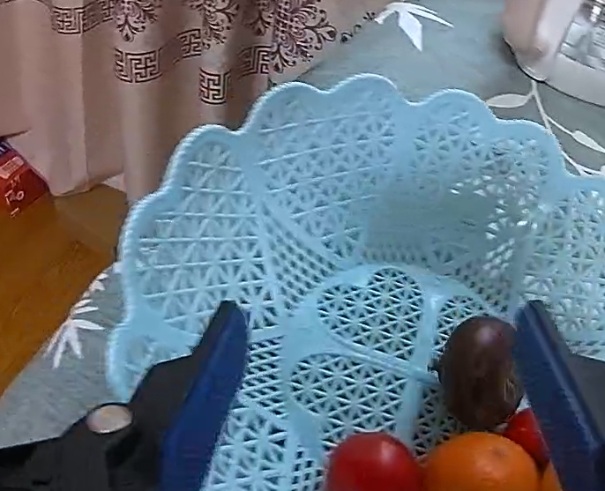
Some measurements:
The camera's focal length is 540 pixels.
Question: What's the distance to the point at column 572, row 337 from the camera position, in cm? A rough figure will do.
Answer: Roughly 21 centimeters.

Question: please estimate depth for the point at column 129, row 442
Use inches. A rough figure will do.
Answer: Roughly 3 inches.

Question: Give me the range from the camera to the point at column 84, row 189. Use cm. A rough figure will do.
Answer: Roughly 114 centimeters.

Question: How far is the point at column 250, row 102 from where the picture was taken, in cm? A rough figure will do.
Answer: Roughly 79 centimeters.

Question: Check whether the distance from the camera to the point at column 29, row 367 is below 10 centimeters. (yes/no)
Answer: No.

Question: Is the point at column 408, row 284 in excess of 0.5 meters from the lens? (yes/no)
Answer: No.

